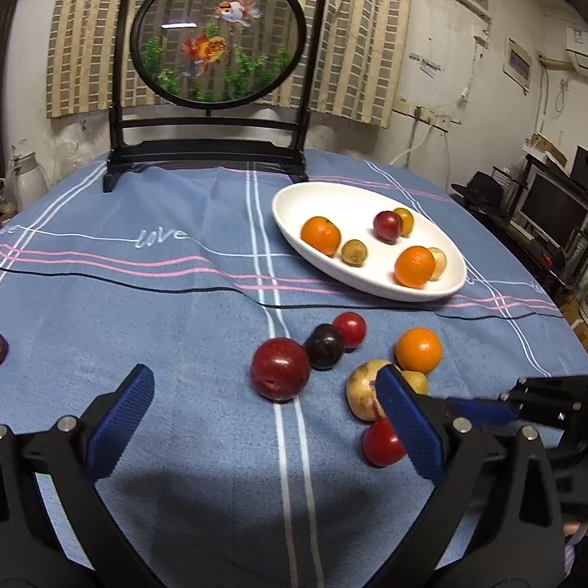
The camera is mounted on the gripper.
Q1. Adding atmospheric haze in post, where far objects fade toward gray, which of the goldfish screen or the large red plum seen at (x=280, y=369) would fade more toward gray?
1. the goldfish screen 2. the large red plum
A1. 1.

Q2. Would a student be correct in claiming the camera is closer to the goldfish screen than to the dark plum seen at (x=325, y=346)?
1. yes 2. no
A2. 2.

Q3. Cropping steadily from the right border, which object starts losing pixels first: the dark plum seen at (x=325, y=346) or the orange seen at (x=419, y=351)?
1. the orange 2. the dark plum
A3. 1.

Q4. In a mirror-image copy of this picture, where would the orange seen at (x=419, y=351) be relative to the large red plum seen at (x=280, y=369): left or right?
1. left 2. right
A4. 1.

Q5. If this photo were mirrored top-to-bottom, would the goldfish screen appear on the left or right of the dark plum seen at (x=325, y=346)?
1. left 2. right
A5. 1.

Q6. Looking at this photo, which side of the goldfish screen holds the red tomato seen at (x=350, y=329), left or right?
1. right 2. left
A6. 1.

